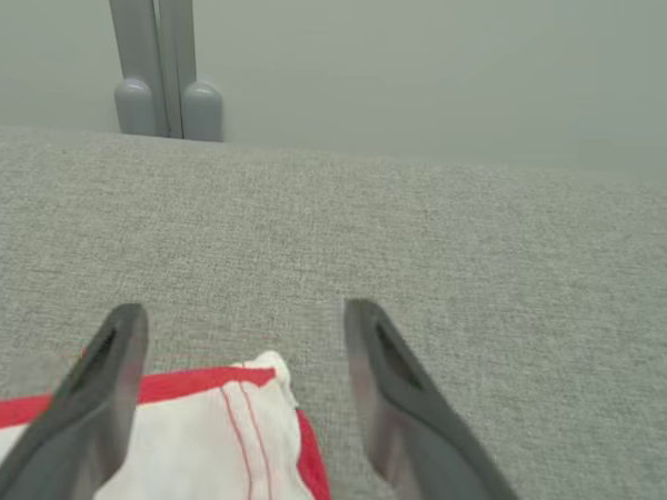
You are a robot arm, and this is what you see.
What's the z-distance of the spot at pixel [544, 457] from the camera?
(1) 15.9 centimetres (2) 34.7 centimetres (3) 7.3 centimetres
(1)
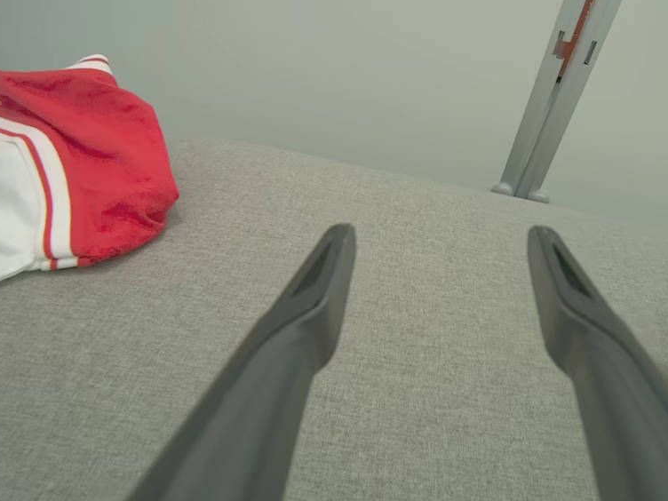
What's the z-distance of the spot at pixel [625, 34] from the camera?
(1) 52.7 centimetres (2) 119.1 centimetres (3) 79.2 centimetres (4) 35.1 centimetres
(1)
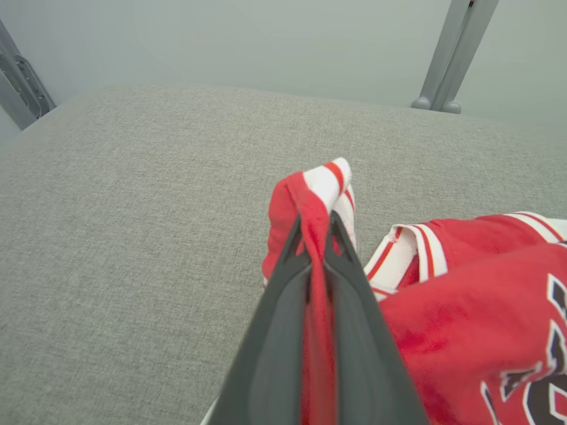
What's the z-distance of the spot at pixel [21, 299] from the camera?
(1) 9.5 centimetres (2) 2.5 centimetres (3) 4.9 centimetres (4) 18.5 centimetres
(4)
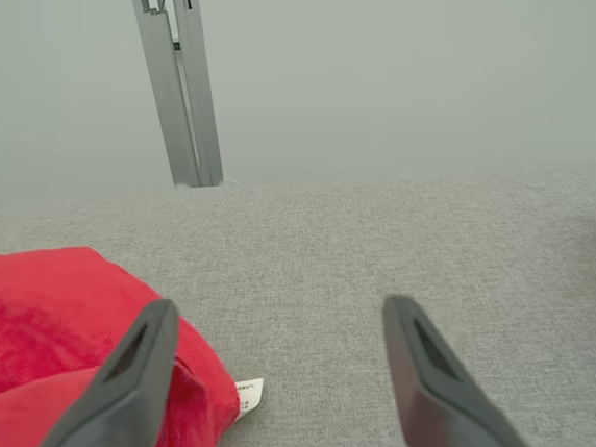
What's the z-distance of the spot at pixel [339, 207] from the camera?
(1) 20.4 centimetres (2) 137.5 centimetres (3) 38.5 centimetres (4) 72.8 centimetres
(3)
